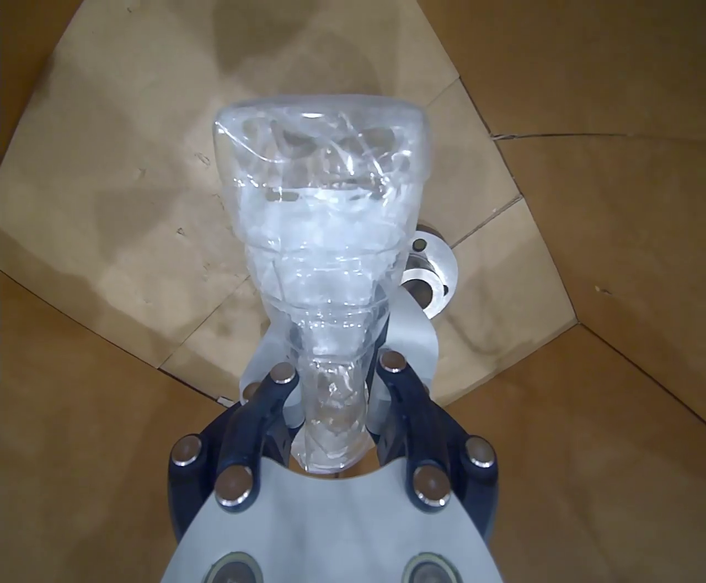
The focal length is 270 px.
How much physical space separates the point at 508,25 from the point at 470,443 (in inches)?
4.37

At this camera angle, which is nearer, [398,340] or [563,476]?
[398,340]

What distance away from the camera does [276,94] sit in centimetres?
10.4

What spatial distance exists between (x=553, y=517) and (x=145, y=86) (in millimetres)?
267

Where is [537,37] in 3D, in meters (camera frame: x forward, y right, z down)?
(0.059, 0.047, -0.064)

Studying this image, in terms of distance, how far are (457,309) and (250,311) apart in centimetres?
12.3

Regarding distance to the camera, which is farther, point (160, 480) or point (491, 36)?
point (160, 480)

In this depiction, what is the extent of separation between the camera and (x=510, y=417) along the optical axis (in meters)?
0.17

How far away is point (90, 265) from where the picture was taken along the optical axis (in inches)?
5.14

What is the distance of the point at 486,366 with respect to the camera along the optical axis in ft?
0.62

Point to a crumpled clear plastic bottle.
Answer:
[321, 220]

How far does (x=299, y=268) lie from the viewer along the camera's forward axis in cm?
7.7

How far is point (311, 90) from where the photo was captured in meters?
0.10

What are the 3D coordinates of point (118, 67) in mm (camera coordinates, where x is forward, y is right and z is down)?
(93, -89, -88)

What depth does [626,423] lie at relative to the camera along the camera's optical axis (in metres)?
0.13

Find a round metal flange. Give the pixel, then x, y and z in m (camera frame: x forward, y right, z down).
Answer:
(432, 275), at (0.134, 0.042, -0.008)

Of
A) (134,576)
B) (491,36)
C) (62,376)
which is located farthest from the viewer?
(62,376)

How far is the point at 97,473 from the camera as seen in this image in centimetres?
10.8

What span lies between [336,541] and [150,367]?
16.1 cm
